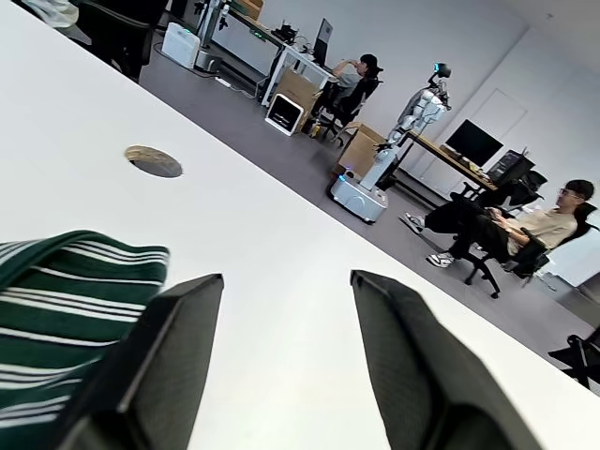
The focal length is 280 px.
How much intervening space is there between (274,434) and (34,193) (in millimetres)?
236

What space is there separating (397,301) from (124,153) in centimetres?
31.6

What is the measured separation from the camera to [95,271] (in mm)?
176

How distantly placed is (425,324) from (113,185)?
279 mm

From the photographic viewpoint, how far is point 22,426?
11.1 centimetres

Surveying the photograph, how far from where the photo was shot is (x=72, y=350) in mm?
144

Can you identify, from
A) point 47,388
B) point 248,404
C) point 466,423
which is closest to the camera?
point 466,423

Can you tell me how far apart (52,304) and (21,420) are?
0.197 ft

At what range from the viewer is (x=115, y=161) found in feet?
0.905

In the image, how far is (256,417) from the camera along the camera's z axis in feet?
0.564

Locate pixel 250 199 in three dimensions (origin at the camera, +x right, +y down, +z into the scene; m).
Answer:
(-0.057, -0.058, 0.346)

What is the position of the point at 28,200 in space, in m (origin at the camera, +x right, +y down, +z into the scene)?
(-0.189, -0.033, 0.199)

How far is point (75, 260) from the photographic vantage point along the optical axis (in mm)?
174

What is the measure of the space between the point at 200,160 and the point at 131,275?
8.14 inches

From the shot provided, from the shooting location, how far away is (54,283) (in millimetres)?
160

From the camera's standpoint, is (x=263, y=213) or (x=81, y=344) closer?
(x=81, y=344)

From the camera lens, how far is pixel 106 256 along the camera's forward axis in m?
0.185

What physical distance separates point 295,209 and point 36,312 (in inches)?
11.27

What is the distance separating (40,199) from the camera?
0.205m

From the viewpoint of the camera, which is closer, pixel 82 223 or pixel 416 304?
pixel 416 304

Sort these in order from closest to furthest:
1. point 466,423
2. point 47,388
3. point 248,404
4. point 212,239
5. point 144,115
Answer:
point 466,423 → point 47,388 → point 248,404 → point 212,239 → point 144,115

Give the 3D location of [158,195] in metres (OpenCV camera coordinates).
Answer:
(-0.132, -0.049, 0.272)

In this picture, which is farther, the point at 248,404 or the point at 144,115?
the point at 144,115
